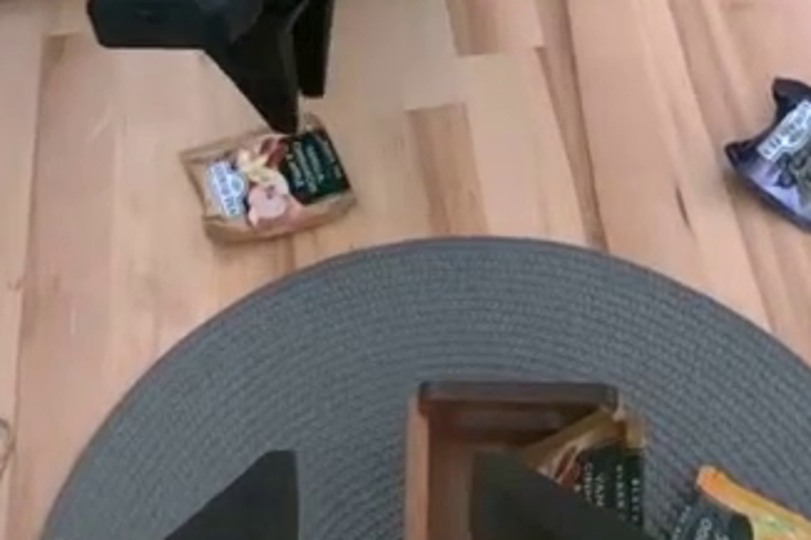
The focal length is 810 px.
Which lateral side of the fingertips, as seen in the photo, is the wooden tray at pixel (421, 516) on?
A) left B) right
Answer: B)
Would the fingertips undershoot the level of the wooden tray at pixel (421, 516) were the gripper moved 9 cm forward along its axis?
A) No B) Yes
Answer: B)
